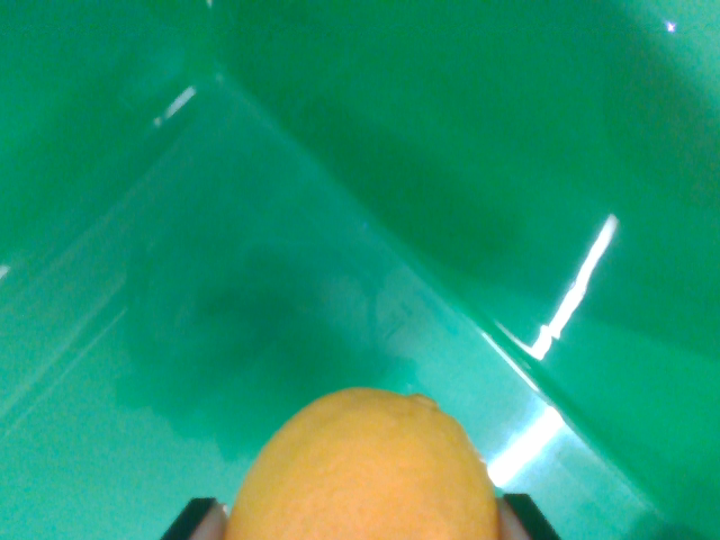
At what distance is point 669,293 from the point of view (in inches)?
5.16

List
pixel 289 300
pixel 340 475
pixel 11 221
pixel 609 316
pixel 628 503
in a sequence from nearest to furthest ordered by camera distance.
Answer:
pixel 340 475, pixel 609 316, pixel 11 221, pixel 289 300, pixel 628 503

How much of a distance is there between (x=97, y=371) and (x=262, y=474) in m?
0.087

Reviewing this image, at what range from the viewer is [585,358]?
185 mm

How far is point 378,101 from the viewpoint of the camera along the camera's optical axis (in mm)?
155

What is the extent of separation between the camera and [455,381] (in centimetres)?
21.5

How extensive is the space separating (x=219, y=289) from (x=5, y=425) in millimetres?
69

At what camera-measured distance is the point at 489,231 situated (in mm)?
165

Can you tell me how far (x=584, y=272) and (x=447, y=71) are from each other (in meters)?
0.054

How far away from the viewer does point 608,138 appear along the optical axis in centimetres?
10.9

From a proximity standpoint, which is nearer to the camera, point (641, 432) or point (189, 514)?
point (189, 514)

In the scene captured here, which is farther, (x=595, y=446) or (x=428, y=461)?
(x=595, y=446)

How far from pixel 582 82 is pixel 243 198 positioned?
120 millimetres

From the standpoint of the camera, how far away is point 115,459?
0.648 feet

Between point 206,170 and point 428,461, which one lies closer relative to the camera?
point 428,461

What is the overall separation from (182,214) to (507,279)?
3.70 inches

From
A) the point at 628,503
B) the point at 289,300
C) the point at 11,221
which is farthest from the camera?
the point at 628,503

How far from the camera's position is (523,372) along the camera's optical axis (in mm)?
220

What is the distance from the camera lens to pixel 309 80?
172 millimetres

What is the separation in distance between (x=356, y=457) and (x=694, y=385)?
3.19 inches

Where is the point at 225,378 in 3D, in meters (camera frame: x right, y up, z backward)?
(-0.041, -0.030, -0.202)

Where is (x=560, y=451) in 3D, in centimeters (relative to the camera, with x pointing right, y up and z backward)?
(6.3, -5.6, -22.3)

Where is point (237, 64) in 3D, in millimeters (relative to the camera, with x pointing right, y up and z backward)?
(-35, 59, -192)
